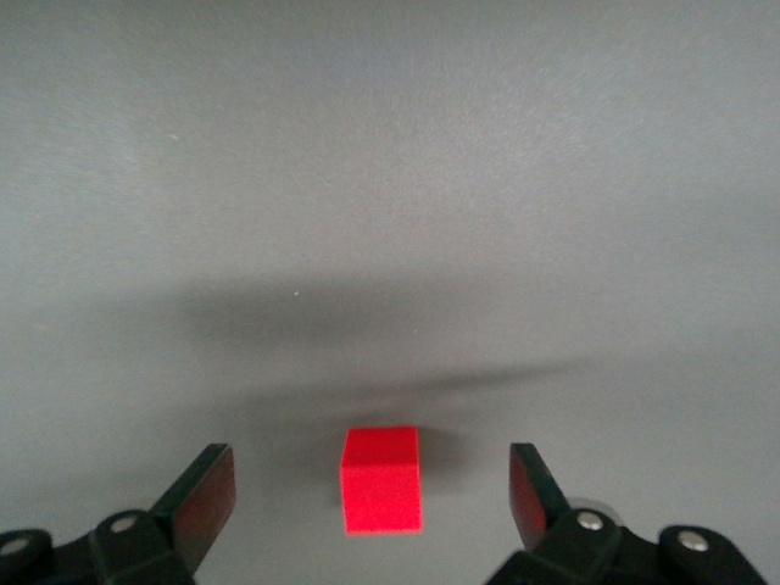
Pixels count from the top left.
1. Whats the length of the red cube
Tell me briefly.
Probably 1.9 inches.
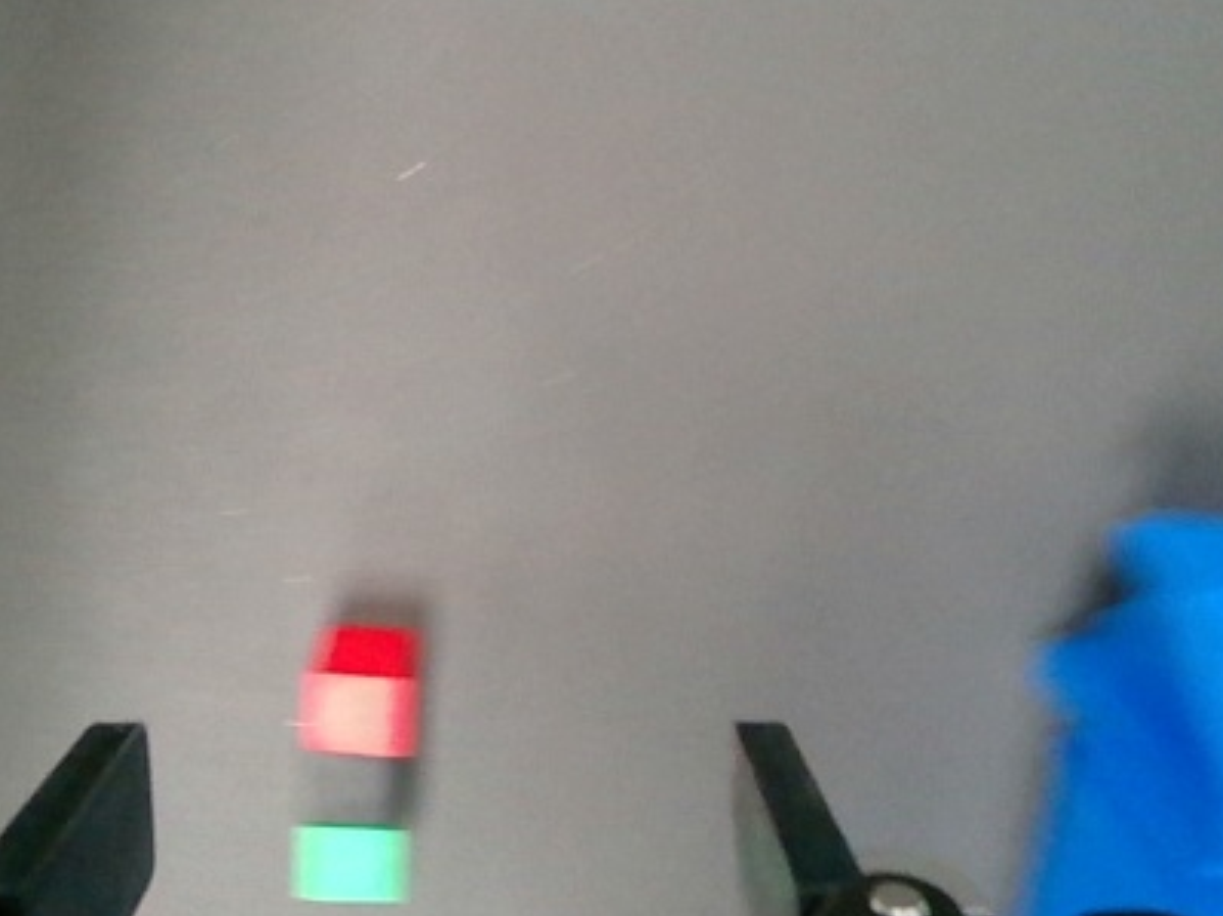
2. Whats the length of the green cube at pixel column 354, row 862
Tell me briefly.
Probably 1.9 inches.
